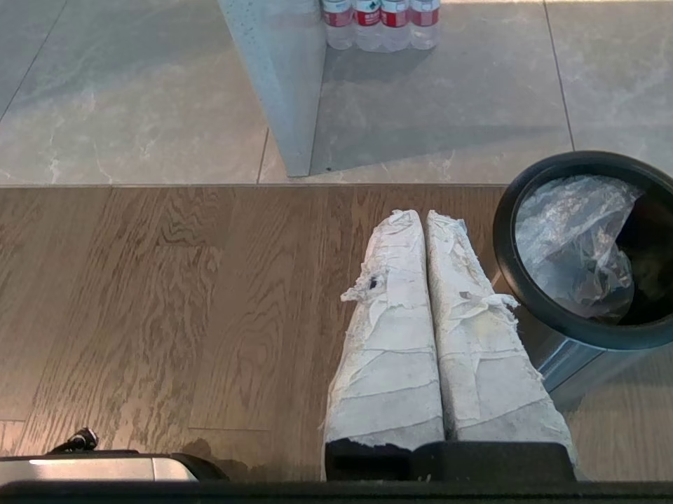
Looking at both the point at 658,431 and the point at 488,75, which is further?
the point at 488,75

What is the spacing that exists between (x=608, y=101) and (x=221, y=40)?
90.7cm

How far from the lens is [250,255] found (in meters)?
0.838

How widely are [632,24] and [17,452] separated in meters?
1.493

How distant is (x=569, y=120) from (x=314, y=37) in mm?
553

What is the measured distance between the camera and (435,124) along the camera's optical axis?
92.4cm

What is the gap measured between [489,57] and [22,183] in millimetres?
1035

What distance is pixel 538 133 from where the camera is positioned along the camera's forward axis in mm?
883

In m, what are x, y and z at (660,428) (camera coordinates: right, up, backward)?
(0.476, -0.260, -0.613)

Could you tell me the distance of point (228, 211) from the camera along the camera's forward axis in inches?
34.93

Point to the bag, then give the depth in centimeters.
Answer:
(577, 246), 42.8 centimeters

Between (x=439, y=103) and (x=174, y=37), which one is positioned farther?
(x=174, y=37)

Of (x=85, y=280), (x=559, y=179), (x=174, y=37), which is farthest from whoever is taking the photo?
(x=174, y=37)

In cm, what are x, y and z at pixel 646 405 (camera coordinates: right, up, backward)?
(46.7, -23.2, -62.9)

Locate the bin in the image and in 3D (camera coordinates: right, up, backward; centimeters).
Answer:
(605, 338), at (24.3, -7.8, -38.3)

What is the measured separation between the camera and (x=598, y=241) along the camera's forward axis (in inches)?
16.58

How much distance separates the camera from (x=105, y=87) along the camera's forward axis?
43.22 inches

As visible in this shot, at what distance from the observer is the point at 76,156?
39.58 inches

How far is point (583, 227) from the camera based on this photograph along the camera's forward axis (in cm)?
42.9
